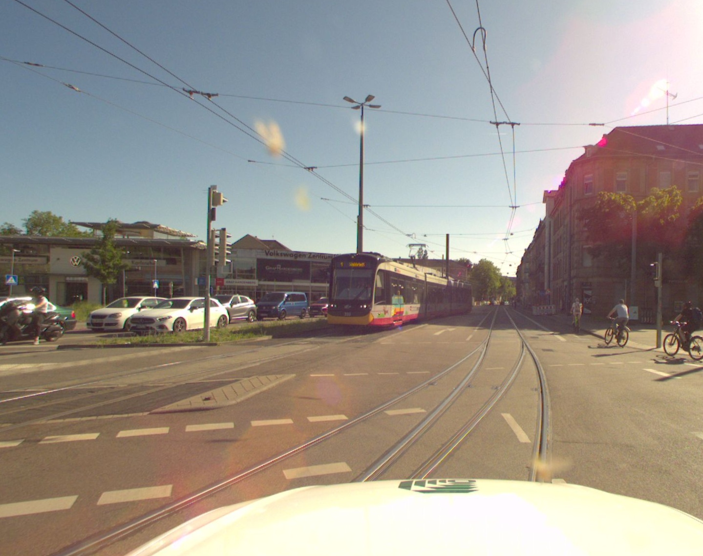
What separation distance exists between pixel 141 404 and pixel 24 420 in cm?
132

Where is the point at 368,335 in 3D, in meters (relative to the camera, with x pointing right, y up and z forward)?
(0.86, -2.49, 20.81)

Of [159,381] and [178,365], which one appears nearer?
[159,381]

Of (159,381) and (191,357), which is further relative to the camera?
(191,357)

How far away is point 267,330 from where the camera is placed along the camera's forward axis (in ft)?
71.1

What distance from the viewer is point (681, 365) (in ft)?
37.4

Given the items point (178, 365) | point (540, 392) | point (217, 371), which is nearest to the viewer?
point (540, 392)

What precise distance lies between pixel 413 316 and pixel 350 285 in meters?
6.27

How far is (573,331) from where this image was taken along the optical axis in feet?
82.8

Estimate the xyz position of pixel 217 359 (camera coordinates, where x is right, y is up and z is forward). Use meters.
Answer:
(-3.39, -2.12, 13.14)

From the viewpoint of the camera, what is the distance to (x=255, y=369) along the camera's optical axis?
36.7 feet

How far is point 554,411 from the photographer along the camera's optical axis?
646 cm

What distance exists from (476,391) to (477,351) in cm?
702

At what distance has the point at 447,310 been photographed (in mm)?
40201

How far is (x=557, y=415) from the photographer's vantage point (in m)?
6.39

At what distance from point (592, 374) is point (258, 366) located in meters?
7.80

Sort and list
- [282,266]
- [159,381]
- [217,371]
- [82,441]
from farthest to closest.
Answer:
[282,266], [217,371], [159,381], [82,441]

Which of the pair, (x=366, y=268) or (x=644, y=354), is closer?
(x=644, y=354)

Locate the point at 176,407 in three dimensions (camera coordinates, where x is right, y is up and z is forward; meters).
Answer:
(-2.40, -1.83, 7.17)

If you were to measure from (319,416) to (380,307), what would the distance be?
14150 millimetres

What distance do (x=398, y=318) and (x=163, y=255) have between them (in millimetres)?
49737

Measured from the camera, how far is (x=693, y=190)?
40.3m

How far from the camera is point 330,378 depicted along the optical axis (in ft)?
31.5
